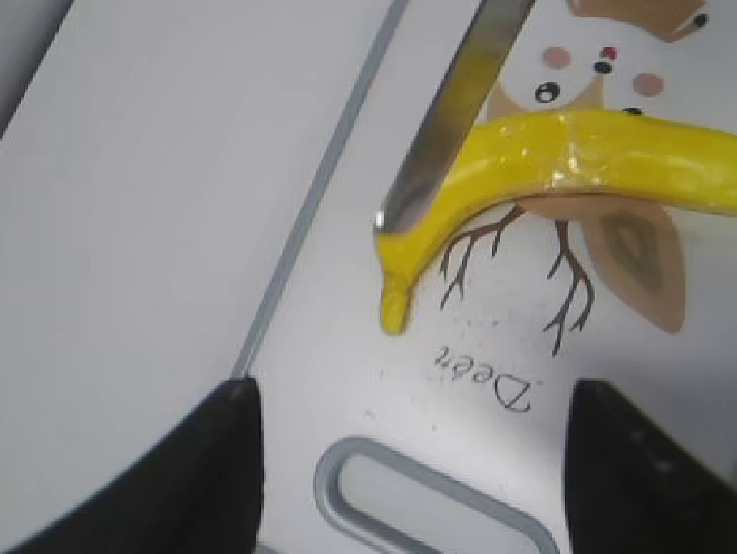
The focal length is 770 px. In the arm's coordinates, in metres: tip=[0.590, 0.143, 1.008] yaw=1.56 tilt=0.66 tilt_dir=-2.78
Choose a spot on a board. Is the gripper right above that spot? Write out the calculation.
Board: pixel (367, 117)
Where the gripper would land: (545, 437)
Offset right in the picture ≈ -0.081 m
Offset up in the picture ≈ 0.150 m
Picture right, in the arm's axes = (cos(yaw), sin(yaw)) = (cos(1.56), sin(1.56)) = (0.011, 1.000)
Picture up, in the arm's axes = (-sin(yaw), cos(yaw)) = (-1.000, 0.011)
Move = offset right × picture right + offset up × picture up = -0.081 × (0.011, 1.000) + 0.150 × (-1.000, 0.011) = (-0.151, -0.079) m
Target = tip + move = (0.590, 0.143) + (-0.151, -0.079) = (0.439, 0.064) m
Length of the move = √((-0.151)² + (-0.079)²) = 0.170 m
Lined up (within 0.02 m)? 0.170 ≥ 0.02, so no
